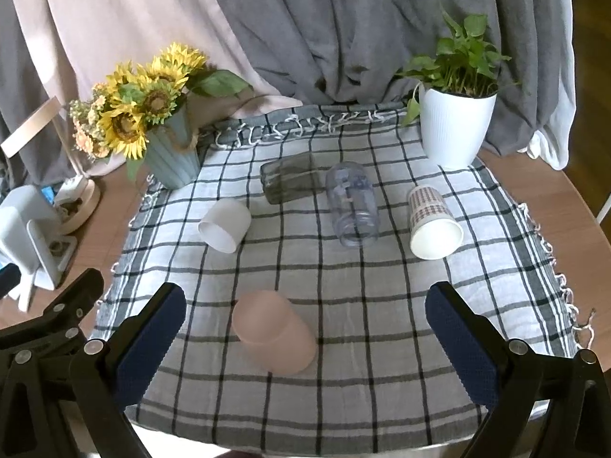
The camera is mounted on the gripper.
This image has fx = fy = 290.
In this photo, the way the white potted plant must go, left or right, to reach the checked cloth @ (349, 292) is left.
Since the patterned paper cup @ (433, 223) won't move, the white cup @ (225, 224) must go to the right in the image to meet it.
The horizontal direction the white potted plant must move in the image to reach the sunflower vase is left.
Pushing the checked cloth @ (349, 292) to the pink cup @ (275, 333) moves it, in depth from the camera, closer
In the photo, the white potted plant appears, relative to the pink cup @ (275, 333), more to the right.
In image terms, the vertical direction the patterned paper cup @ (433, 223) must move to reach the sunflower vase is up.
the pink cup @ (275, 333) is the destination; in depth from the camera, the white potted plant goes closer
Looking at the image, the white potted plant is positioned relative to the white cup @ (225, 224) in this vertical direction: up.
